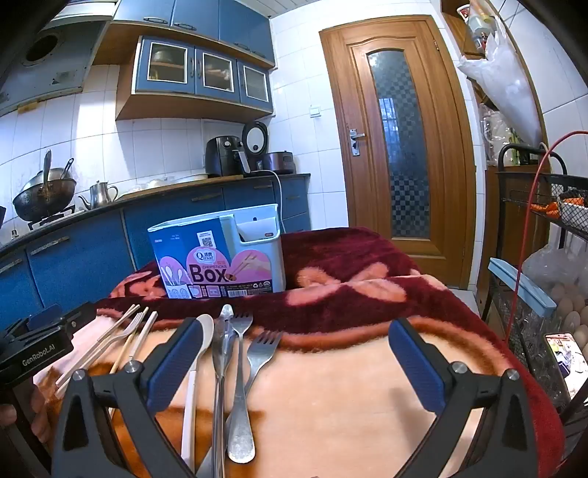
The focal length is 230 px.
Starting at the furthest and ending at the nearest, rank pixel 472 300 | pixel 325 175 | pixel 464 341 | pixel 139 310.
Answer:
pixel 325 175, pixel 472 300, pixel 139 310, pixel 464 341

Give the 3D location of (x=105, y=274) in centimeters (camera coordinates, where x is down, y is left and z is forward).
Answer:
(6.1, 60.2, 52.8)

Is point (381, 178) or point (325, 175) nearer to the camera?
point (381, 178)

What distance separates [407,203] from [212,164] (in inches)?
47.40

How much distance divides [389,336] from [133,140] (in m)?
1.435

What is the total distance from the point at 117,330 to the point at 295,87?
1.757 meters

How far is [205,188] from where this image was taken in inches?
33.68

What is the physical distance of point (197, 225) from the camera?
0.830ft

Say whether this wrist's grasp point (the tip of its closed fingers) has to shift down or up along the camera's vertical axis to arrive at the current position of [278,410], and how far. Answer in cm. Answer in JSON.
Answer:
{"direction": "down", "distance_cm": 6.4}

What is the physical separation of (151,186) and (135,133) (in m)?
0.424

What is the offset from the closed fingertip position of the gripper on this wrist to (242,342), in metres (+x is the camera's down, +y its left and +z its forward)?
(0.043, 0.048, 0.062)

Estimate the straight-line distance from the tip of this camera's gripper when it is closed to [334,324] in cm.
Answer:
9.1

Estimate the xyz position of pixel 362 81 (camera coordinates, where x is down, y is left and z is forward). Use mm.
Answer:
(-1109, -432, 1079)

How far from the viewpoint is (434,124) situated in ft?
3.218

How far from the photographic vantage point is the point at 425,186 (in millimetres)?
1154

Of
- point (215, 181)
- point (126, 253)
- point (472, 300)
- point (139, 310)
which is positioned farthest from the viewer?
point (472, 300)

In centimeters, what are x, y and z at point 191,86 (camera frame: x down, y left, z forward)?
(-90.7, 55.5, 86.1)

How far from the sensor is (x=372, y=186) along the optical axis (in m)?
1.319

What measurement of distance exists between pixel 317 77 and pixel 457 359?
173.1cm

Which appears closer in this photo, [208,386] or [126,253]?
[208,386]

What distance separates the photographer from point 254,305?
0.852 feet

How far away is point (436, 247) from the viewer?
1227 millimetres

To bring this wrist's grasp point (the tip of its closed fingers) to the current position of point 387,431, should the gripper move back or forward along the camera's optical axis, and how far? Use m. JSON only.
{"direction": "back", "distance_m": 0.038}

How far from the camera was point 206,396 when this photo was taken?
0.133m

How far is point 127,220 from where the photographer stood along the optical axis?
588 mm

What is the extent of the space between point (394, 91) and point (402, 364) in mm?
1525

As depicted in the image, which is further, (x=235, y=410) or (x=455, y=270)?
(x=455, y=270)
